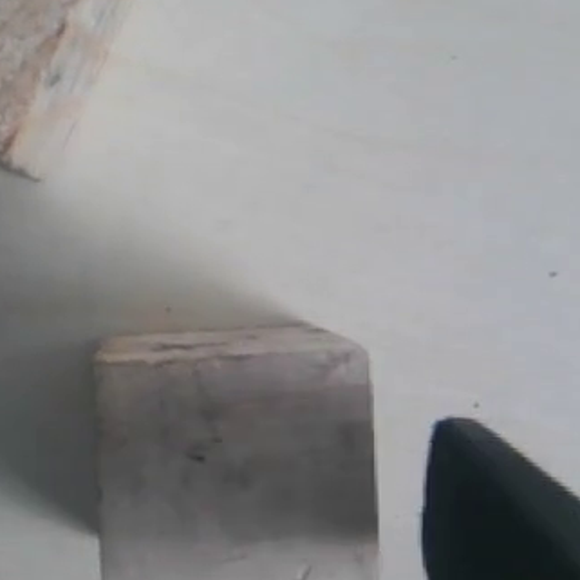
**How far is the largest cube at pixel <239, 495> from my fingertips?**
roughly 0.4 inches

